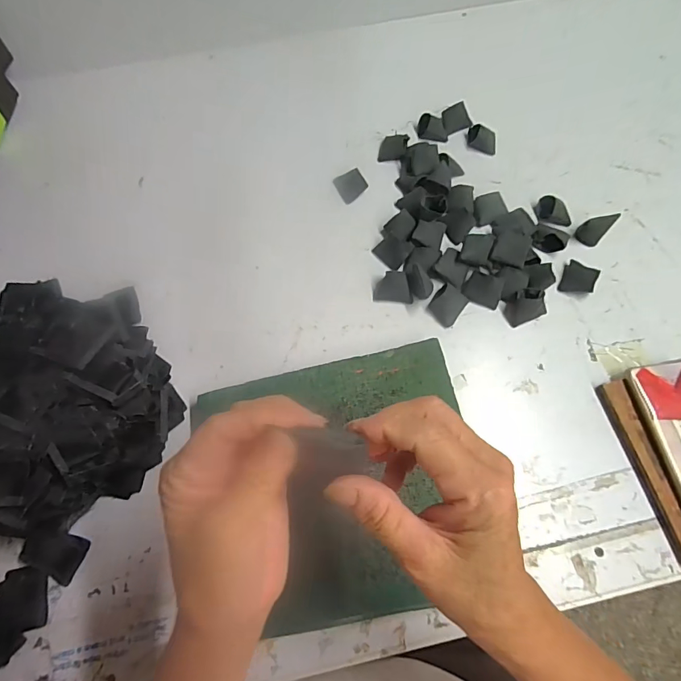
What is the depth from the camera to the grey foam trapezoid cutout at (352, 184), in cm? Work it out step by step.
Edge pixels: (338, 194), (364, 177)
Real span across the line of sight ≈ 4.1 cm
Span in pixels = sqrt((364 - 338)^2 + (194 - 177)^2) = 31 px
Focal length ≈ 420 px
Distance = focal length * real span / span in pixels = 420 * 4.1 / 31 = 55.5 cm
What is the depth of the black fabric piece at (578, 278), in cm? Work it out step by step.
Edge pixels: (562, 273), (594, 286)
Real span across the line of sight ≈ 4.2 cm
Span in pixels = sqrt((594 - 562)^2 + (286 - 273)^2) = 35 px
Distance = focal length * real span / span in pixels = 420 * 4.2 / 35 = 50.4 cm
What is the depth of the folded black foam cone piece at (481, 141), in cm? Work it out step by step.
Edge pixels: (480, 124), (480, 152)
Real span across the line of sight ≈ 4.0 cm
Span in pixels = 152 - 124 = 28 px
Distance = focal length * real span / span in pixels = 420 * 4.0 / 28 = 60.0 cm
